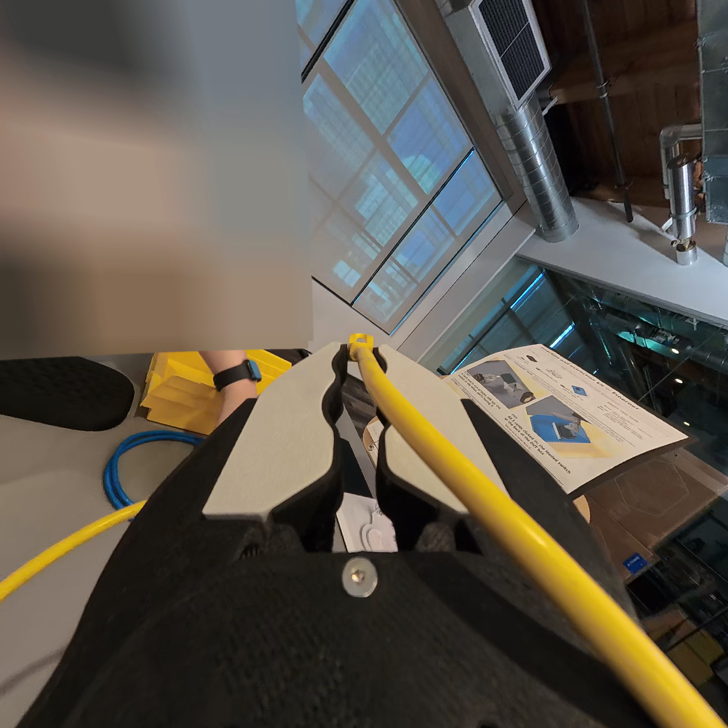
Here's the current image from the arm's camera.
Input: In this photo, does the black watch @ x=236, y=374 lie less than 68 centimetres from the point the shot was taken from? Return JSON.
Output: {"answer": true}
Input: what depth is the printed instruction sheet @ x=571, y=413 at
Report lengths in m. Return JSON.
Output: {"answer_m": 0.489}
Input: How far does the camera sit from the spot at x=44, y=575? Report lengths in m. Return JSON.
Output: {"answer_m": 0.267}
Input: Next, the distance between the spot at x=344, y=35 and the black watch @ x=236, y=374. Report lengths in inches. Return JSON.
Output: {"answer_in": 122.7}
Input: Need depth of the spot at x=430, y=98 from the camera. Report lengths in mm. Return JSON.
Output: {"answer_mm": 2724}
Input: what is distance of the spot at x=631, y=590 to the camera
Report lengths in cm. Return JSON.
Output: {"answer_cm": 387.8}
